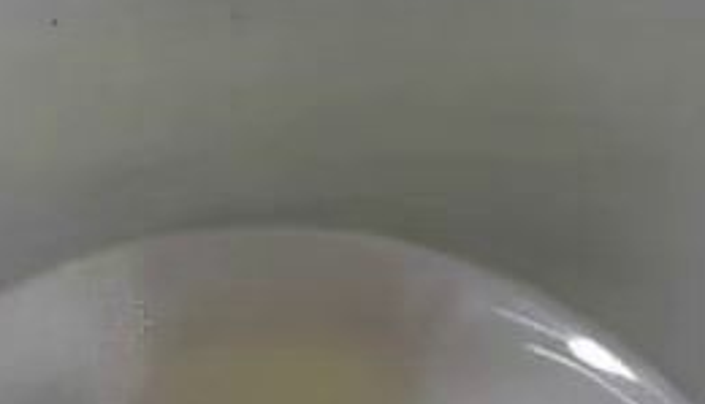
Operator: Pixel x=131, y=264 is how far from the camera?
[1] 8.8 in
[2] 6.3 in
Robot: 1
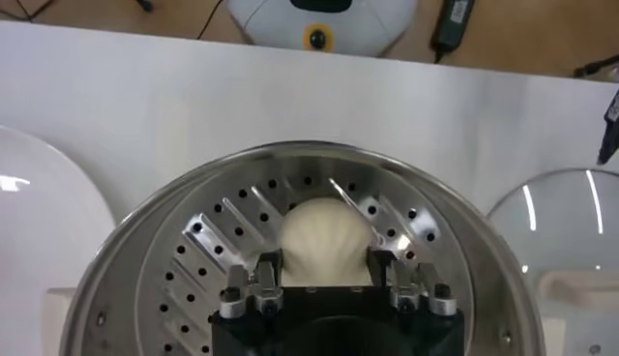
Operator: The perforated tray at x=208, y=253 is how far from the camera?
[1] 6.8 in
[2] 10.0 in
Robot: 2
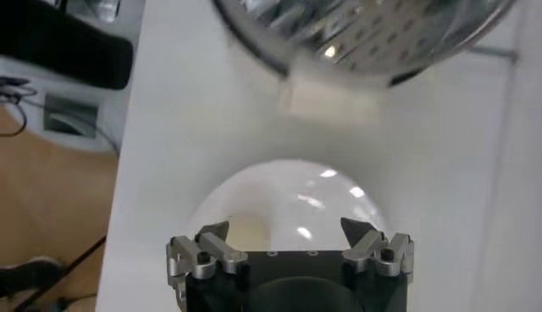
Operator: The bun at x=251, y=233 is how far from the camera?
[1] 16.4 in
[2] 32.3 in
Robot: 1
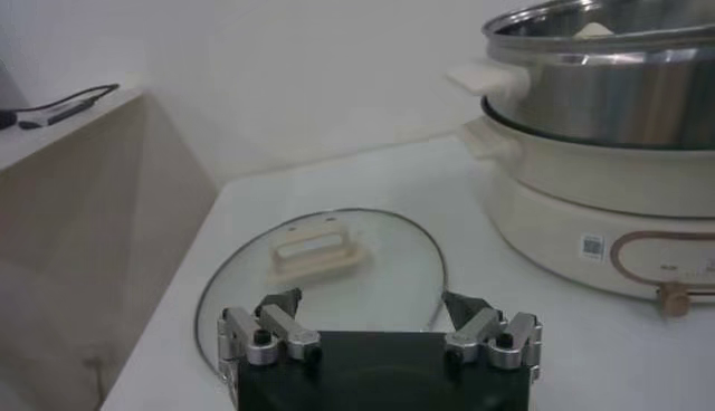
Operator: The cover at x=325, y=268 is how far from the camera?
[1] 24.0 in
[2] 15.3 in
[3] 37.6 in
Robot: 2
